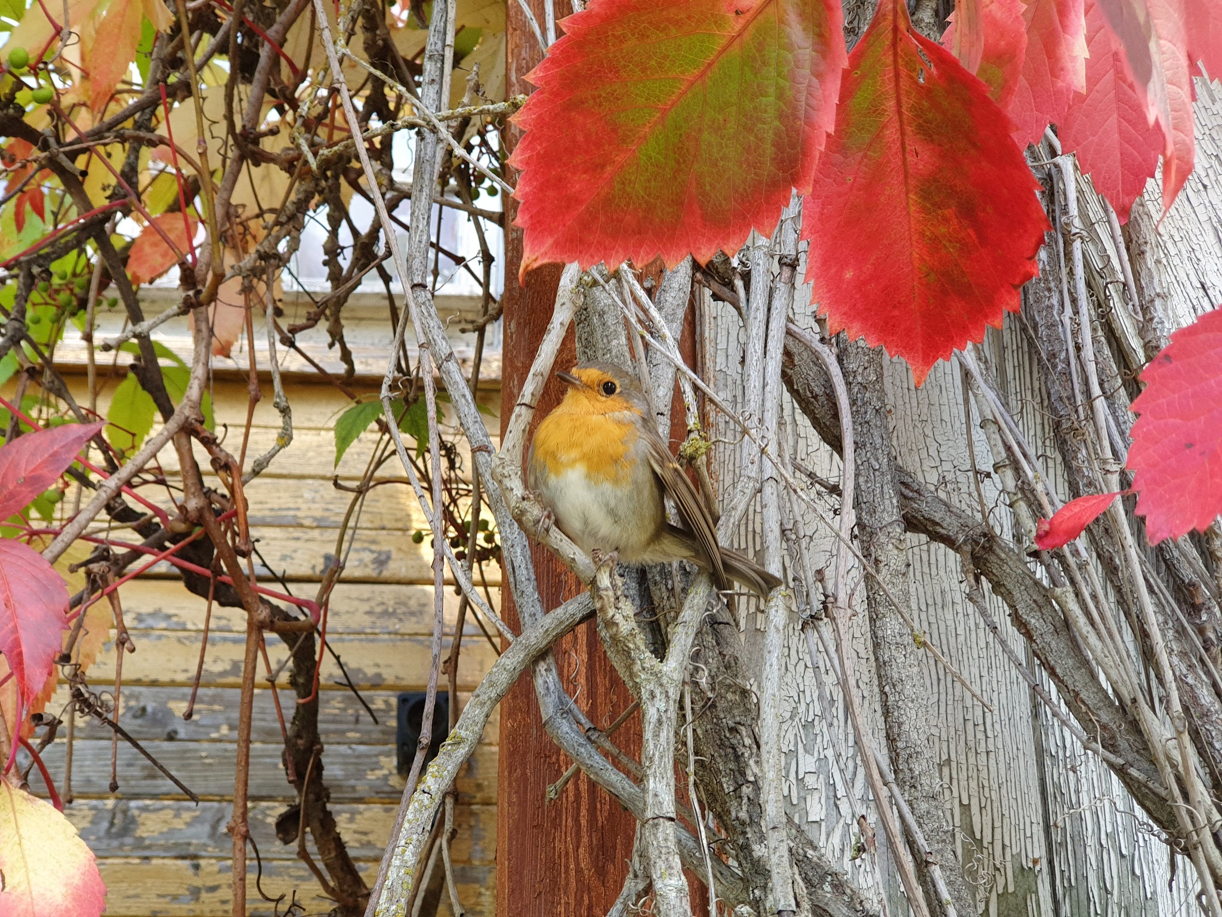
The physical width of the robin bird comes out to 5.2 cm.
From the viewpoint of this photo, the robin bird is 64.8 cm away.
